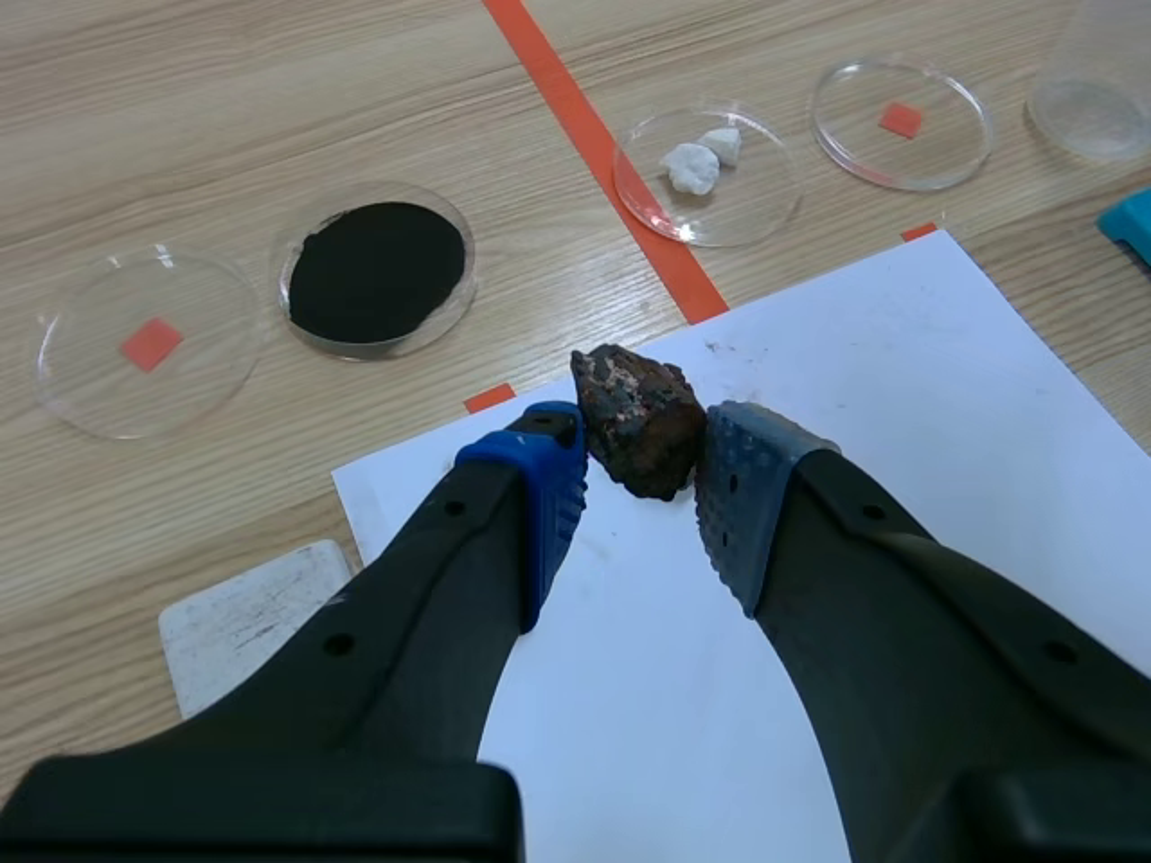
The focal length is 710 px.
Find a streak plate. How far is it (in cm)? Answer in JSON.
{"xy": [254, 621], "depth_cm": 22.9}
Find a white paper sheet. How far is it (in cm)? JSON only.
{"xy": [936, 360], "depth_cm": 29.5}
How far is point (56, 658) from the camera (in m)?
0.233
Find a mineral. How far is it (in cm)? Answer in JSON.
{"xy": [639, 423], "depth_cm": 13.1}
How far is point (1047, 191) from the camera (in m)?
0.341
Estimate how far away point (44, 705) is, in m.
0.227
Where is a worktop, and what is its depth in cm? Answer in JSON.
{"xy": [164, 146], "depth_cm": 33.4}
